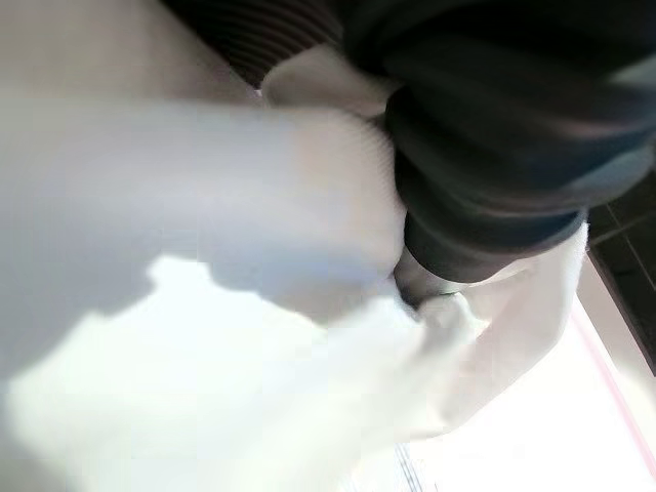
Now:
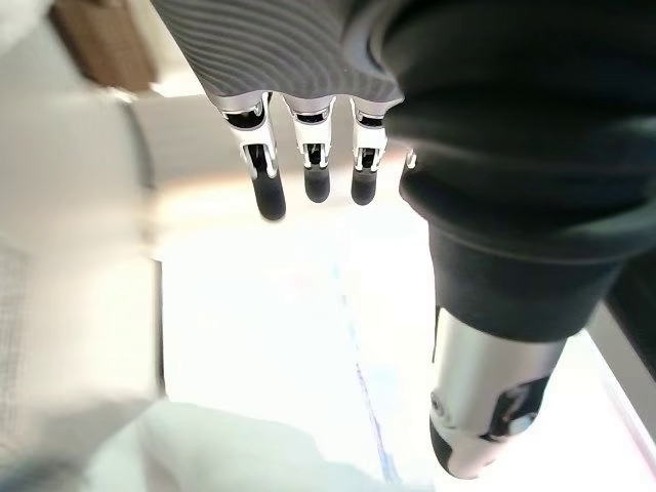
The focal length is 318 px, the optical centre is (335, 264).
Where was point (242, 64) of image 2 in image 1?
moved
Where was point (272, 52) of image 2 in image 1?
moved
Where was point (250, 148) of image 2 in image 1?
moved
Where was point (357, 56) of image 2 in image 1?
moved
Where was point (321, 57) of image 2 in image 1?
moved
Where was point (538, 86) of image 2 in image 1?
on the gripper
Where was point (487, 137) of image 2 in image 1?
on the gripper
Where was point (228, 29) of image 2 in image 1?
moved
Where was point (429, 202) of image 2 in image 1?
on the gripper
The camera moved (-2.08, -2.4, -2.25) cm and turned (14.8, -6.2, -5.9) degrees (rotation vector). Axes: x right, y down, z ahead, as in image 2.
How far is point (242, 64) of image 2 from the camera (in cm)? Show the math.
In image 1: it moved, so can't triangulate
Depth ≈ 8.9 cm
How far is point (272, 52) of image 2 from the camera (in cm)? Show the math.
In image 1: it moved, so can't triangulate
Depth ≈ 8.3 cm
